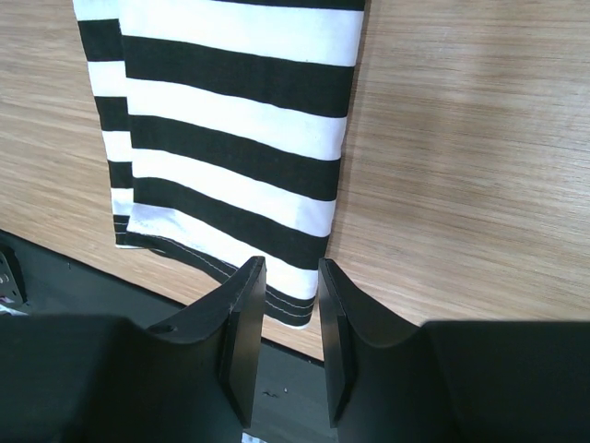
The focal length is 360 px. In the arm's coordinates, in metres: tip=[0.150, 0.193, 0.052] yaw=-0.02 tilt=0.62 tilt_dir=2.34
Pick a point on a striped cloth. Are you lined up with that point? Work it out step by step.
Striped cloth: pixel (236, 87)
Going straight down, the gripper lands at: (318, 235)
Error right in the image: about -0.043 m
Error up in the image: about 0.065 m
Image right, in the arm's axes = (cos(yaw), sin(yaw)) = (cos(-0.02), sin(-0.02)) = (1.000, -0.020)
Image up, in the arm's axes = (-sin(yaw), cos(yaw)) = (0.020, 1.000)
Move = error right * image right + error up * image up = -0.043 * (1.000, -0.020) + 0.065 * (0.020, 1.000) = (-0.042, 0.066) m
Target = tip + move = (0.150, 0.193) + (-0.042, 0.066) = (0.108, 0.259) m
Distance to move = sqrt((-0.042)^2 + 0.066^2) = 0.078 m
Lined up (within 0.02 m)? 0.078 >= 0.02, so no
